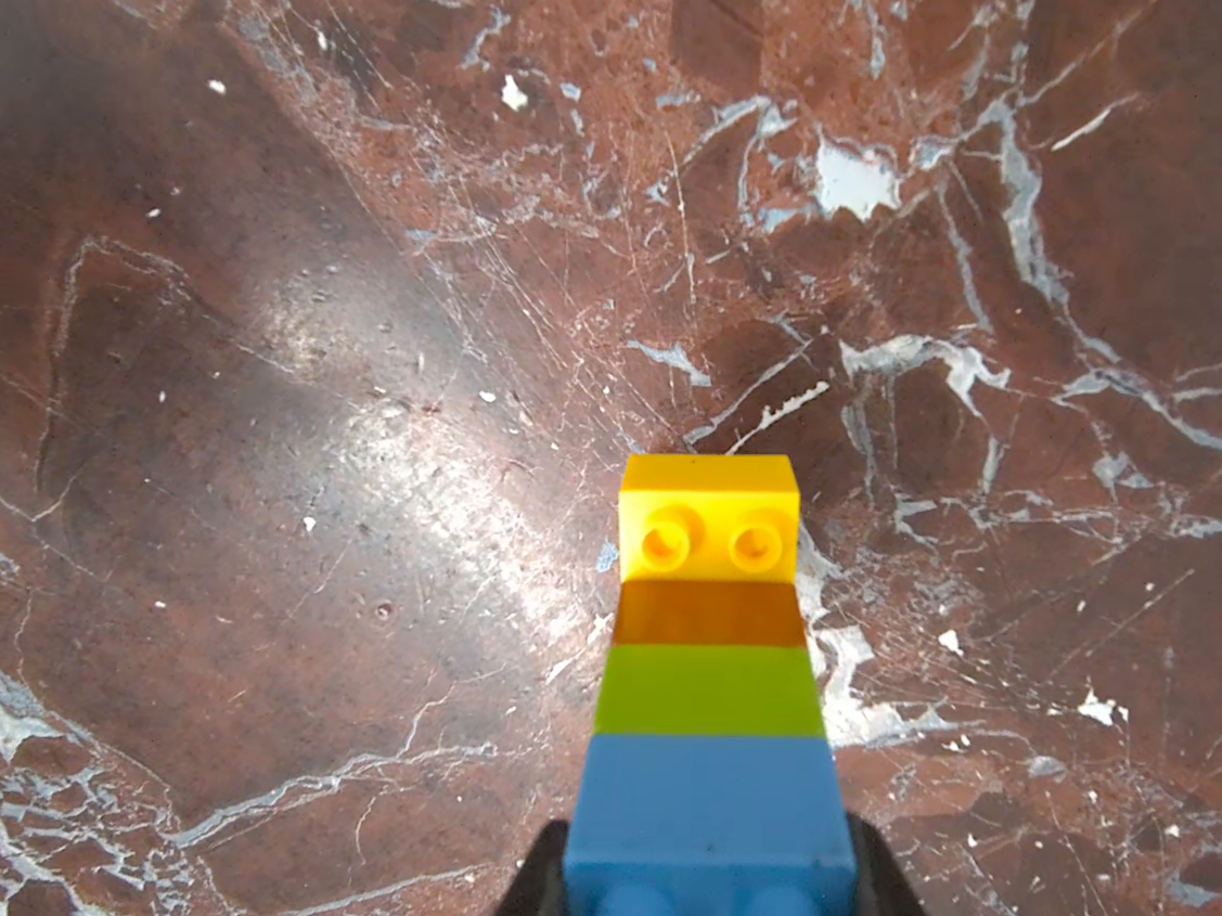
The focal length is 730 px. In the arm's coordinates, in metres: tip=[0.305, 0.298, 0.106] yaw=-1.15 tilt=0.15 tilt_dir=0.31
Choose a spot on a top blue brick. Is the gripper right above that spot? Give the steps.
Top blue brick: at (705, 795)
Going straight down, the gripper lands at: (707, 851)
Gap right in the picture: about 0.000 m
Gap up in the picture: about 0.012 m
Picture right, in the arm's axes = (cos(yaw), sin(yaw)) = (cos(-1.15), sin(-1.15)) = (0.408, -0.913)
Picture up, in the arm's axes = (-sin(yaw), cos(yaw)) = (0.913, 0.408)
Move = gap right * picture right + gap up * picture up = 0.000 * (0.408, -0.913) + 0.012 * (0.913, 0.408) = (0.011, 0.005) m
Goal = tip + move = (0.305, 0.298) + (0.011, 0.005) = (0.316, 0.303) m
Length of the move = sqrt(0.011^2 + 0.005^2) = 0.012 m
Lined up (within 0.02 m)? 0.012 < 0.02, so yes
